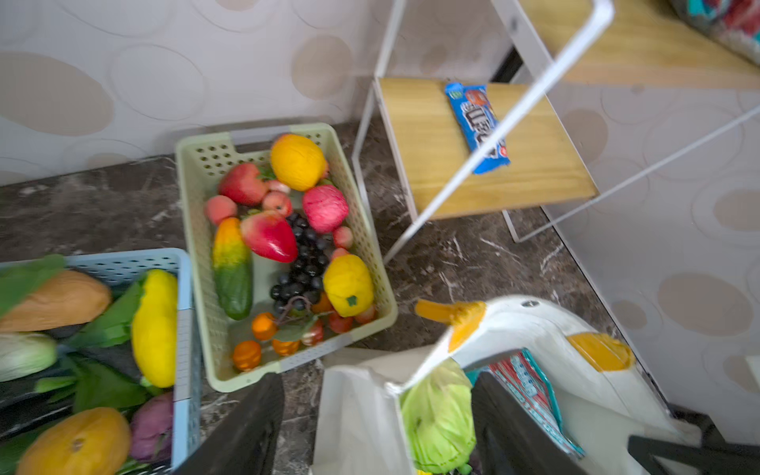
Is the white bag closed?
No, it's open.
Distance between end-effector fingertips and the green basket near (197, 246)? Tell me briefly.
30.2 centimeters, roughly.
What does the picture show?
A gripper's dark fingers reach into an open white bag, with baskets of fruit and vegetables and a small shelf nearby.
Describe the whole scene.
A pale basket of mixed fruit and a blue basket of vegetables sit on a dark marbled surface against a wall with a circle pattern. To the right is a wooden shelf with a white frame, holding a blue packet. In front, two dark gripper fingers reach over an open white bag containing a leafy green item and a packaged item.
